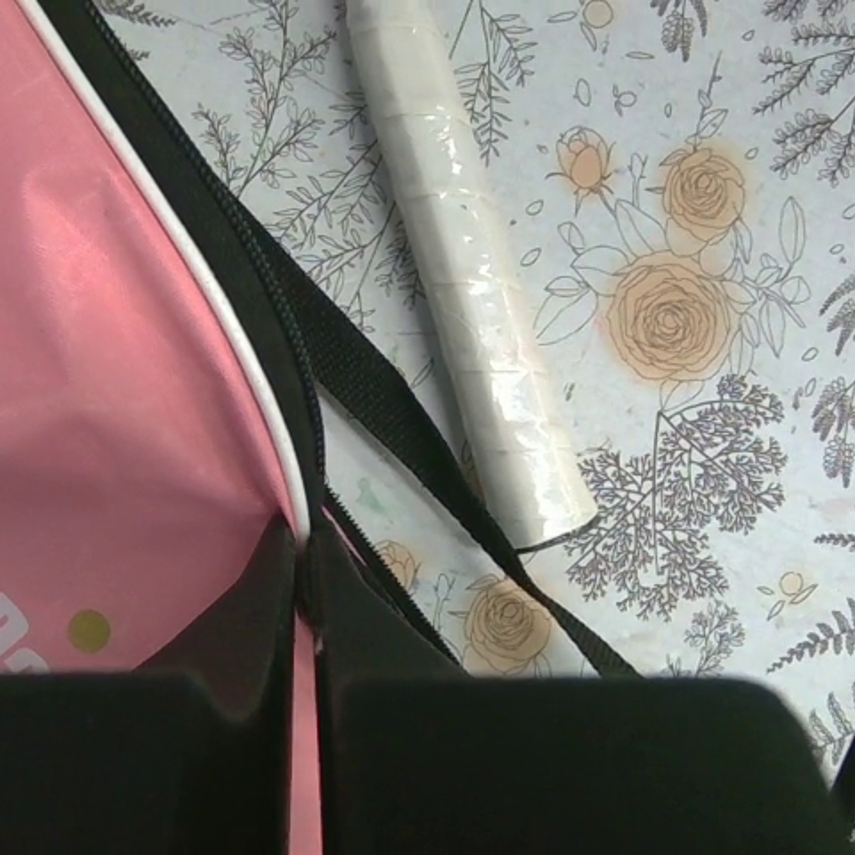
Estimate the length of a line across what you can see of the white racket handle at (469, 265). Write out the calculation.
Actual size ≈ 2.7 cm
Endpoints: (422, 280), (512, 252)
Apparent size = sqrt((512 - 422)^2 + (280 - 252)^2) = 94 px
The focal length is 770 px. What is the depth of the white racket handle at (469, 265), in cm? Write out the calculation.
Distance = focal length * actual size / apparent size = 770 * 2.7 / 94 = 22.1 cm
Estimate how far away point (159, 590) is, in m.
0.15
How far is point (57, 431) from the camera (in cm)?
14.6
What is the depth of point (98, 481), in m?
0.15
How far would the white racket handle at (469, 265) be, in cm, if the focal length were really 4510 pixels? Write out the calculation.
Distance = focal length * actual size / apparent size = 4510 * 2.7 / 94 = 129.5 cm
